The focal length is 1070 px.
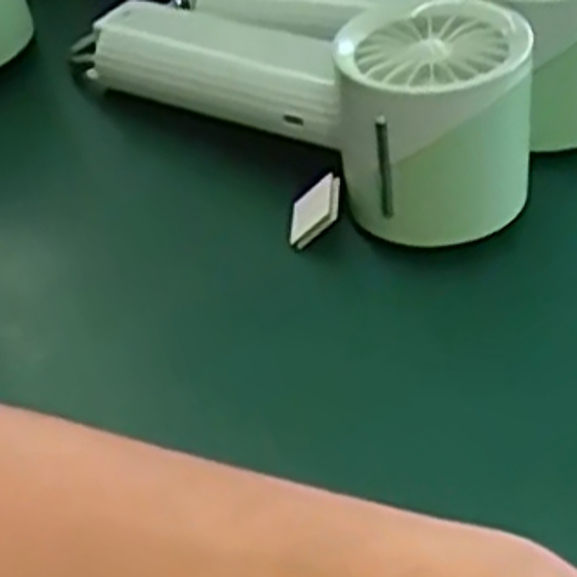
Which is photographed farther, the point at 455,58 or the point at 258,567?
the point at 455,58

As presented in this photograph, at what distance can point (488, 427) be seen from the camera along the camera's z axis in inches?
14.61

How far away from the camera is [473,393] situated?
14.67 inches

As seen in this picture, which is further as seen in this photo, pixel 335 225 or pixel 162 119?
pixel 162 119

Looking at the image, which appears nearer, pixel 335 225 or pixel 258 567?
pixel 258 567

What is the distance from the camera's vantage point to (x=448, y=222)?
346mm

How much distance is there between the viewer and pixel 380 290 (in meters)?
0.37

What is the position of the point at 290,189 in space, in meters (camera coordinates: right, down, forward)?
(0.001, -0.034, 0.373)

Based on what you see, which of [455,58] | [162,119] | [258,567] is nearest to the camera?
[258,567]

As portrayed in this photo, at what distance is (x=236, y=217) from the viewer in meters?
0.38

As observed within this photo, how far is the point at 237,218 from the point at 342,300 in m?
0.05

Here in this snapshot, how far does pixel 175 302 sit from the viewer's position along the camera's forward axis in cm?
37.7

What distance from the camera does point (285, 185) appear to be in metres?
0.38

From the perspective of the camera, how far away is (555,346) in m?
0.37

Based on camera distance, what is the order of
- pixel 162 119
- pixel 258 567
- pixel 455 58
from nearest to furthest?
1. pixel 258 567
2. pixel 455 58
3. pixel 162 119

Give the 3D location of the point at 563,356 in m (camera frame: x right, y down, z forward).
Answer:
(0.095, 0.023, 0.366)

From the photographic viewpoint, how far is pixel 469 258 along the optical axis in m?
0.37

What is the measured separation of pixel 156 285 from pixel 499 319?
120mm

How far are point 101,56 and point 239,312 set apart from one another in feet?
0.38

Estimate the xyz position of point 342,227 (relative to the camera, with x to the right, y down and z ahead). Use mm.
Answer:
(19, -21, 368)

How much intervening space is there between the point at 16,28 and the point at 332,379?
22.1cm

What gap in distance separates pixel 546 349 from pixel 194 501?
0.605 ft

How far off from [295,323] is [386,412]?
0.04 meters
